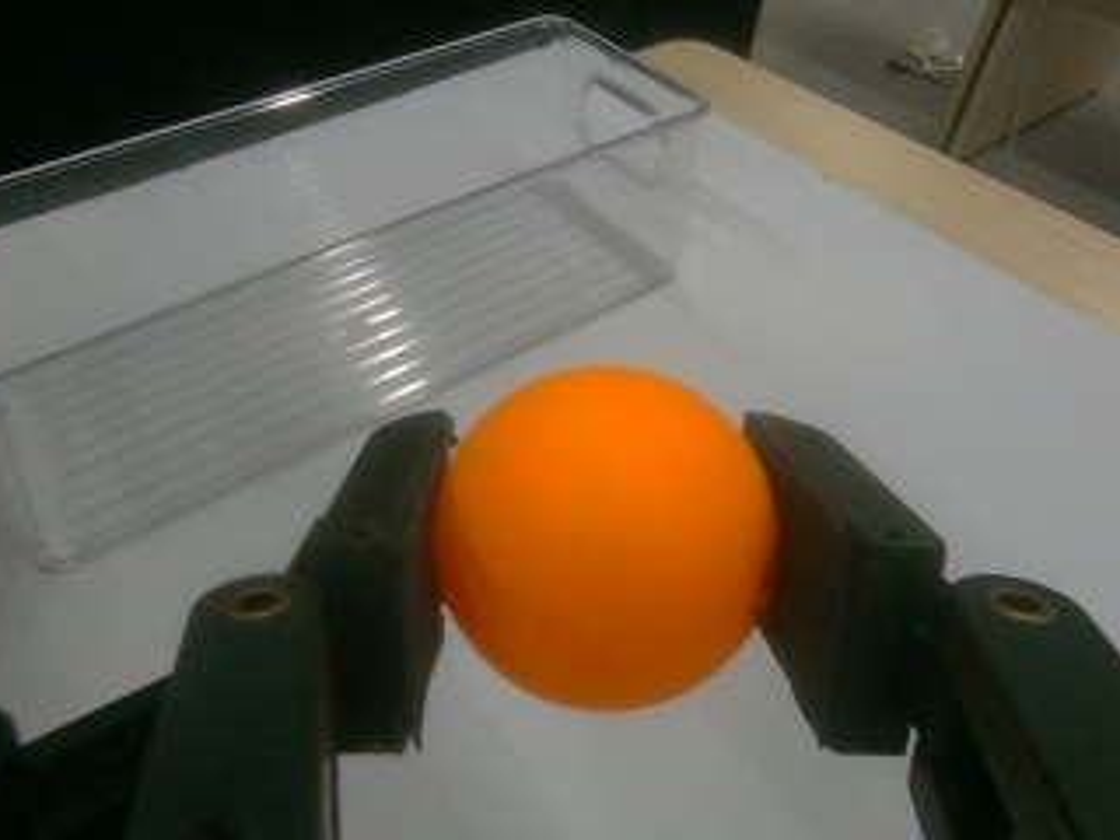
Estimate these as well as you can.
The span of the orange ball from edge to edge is 3.6 cm.
